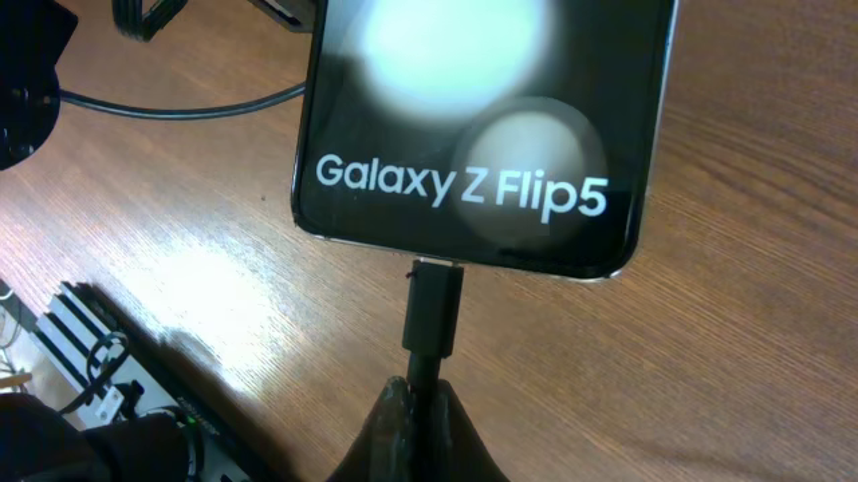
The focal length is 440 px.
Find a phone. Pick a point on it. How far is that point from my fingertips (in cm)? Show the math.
Where the fingertips would meet: at (424, 399), depth: about 9.5 cm
Phone: at (480, 114), depth: about 8.1 cm
Ahead = object depth - fingertip depth = 8.1 - 9.5 = -1.4 cm
Right of the fingertips: about 1.1 cm
Down from the fingertips: about -5.8 cm
Distance = sqrt(ahead^2 + right^2 + down^2) = sqrt((-1.4)^2 + 1.1^2 + (-5.8)^2) = 6.1 cm
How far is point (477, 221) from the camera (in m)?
0.082
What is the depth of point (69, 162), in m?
0.451
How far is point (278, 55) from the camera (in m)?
0.388
